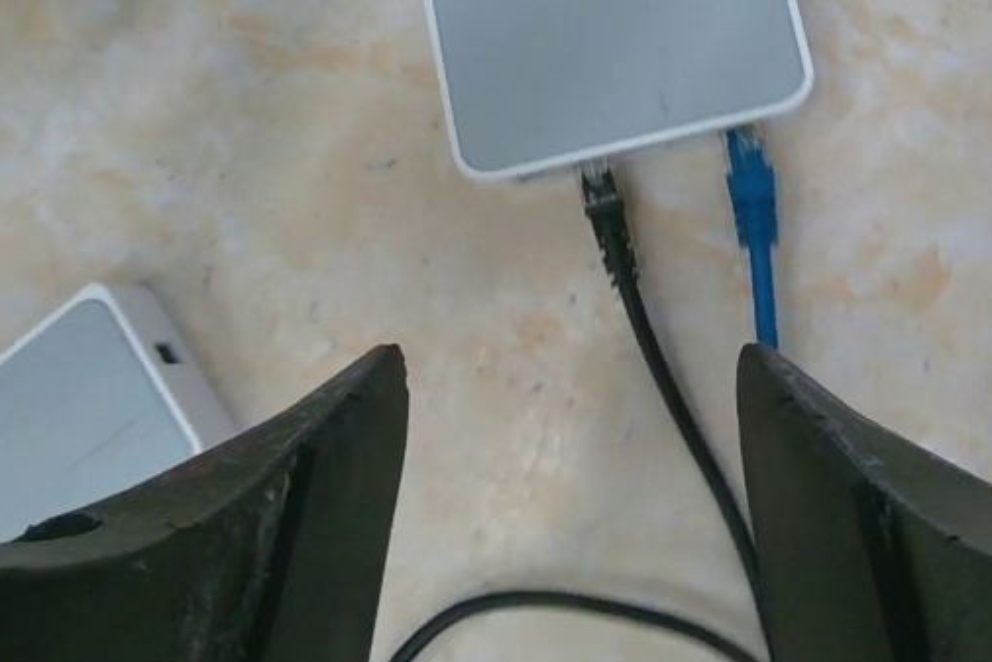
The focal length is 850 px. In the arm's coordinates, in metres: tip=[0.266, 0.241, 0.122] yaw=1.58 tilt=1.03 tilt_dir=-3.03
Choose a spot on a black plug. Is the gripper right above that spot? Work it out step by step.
Black plug: at (602, 193)
Going straight down, the gripper lands at: (638, 363)
Error right in the picture ≈ -0.009 m
Error up in the picture ≈ 0.048 m
Picture right, in the arm's axes = (cos(yaw), sin(yaw)) = (cos(1.58), sin(1.58)) = (-0.009, 1.000)
Picture up, in the arm's axes = (-sin(yaw), cos(yaw)) = (-1.000, -0.009)
Move = error right × picture right + error up × picture up = -0.009 × (-0.009, 1.000) + 0.048 × (-1.000, -0.009) = (-0.048, -0.009) m
New position = tip + move = (0.266, 0.241) + (-0.048, -0.009) = (0.218, 0.232) m
Length of the move = √((-0.048)² + (-0.009)²) = 0.049 m
Lined up (within 0.02 m)? 0.049 ≥ 0.02, so no
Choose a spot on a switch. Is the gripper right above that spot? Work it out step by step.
Switch: at (615, 28)
Going straight down, the gripper lands at: (638, 363)
Error right in the picture ≈ -0.003 m
Error up in the picture ≈ 0.094 m
Picture right, in the arm's axes = (cos(yaw), sin(yaw)) = (cos(1.58), sin(1.58)) = (-0.009, 1.000)
Picture up, in the arm's axes = (-sin(yaw), cos(yaw)) = (-1.000, -0.009)
Move = error right × picture right + error up × picture up = -0.003 × (-0.009, 1.000) + 0.094 × (-1.000, -0.009) = (-0.094, -0.004) m
New position = tip + move = (0.266, 0.241) + (-0.094, -0.004) = (0.172, 0.237) m
Length of the move = √((-0.094)² + (-0.004)²) = 0.094 m
Lined up (within 0.02 m)? 0.094 ≥ 0.02, so no
